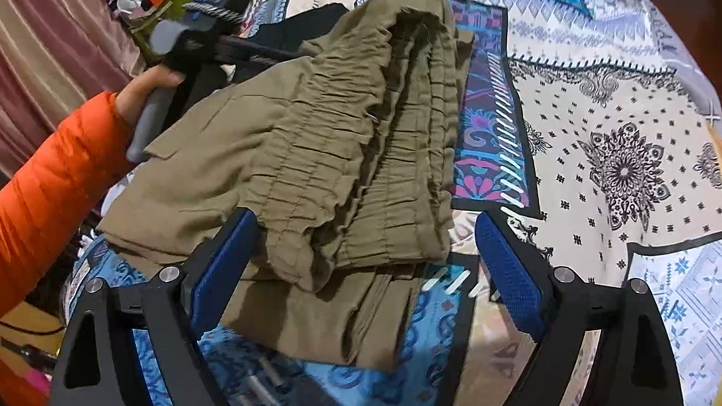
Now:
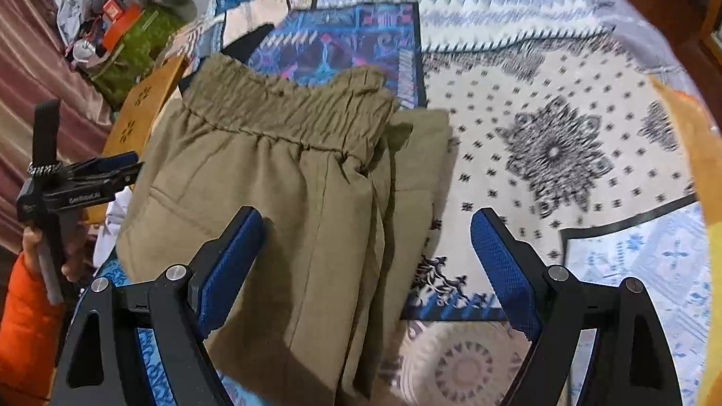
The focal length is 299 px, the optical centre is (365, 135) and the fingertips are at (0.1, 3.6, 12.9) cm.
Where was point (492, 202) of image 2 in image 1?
[583, 204]
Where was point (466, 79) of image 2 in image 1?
[549, 91]
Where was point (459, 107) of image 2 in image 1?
[547, 114]
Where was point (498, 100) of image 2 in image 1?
[577, 117]
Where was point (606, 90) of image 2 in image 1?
[669, 125]
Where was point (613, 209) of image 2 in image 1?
[667, 233]
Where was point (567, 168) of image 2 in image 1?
[634, 188]
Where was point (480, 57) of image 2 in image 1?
[560, 74]
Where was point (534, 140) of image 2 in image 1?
[606, 159]
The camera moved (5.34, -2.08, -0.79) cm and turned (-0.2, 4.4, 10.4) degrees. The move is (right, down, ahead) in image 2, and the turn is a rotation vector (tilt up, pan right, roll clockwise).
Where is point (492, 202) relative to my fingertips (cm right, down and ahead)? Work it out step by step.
In image 1: (583, 204)
Lens distortion: too large to triangulate
Depth by eye ≈ 16.2 cm
Right of the camera ≈ 7.5 cm
Down from the camera ≈ 4.0 cm
From the fingertips = (right, down, depth) - fingertips = (7.5, 4.0, 16.2) - (0.1, 3.6, 12.9) = (7.4, 0.4, 3.3) cm
Would the fingertips close on that exact spot? no
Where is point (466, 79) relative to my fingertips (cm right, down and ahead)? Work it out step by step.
In image 1: (549, 91)
Lens distortion: too large to triangulate
Depth by eye ≈ 27.1 cm
Right of the camera ≈ 9.7 cm
Down from the camera ≈ -5.4 cm
From the fingertips = (right, down, depth) - fingertips = (9.7, -5.4, 27.1) - (0.1, 3.6, 12.9) = (9.6, -9.0, 14.2) cm
Would the fingertips close on that exact spot? no
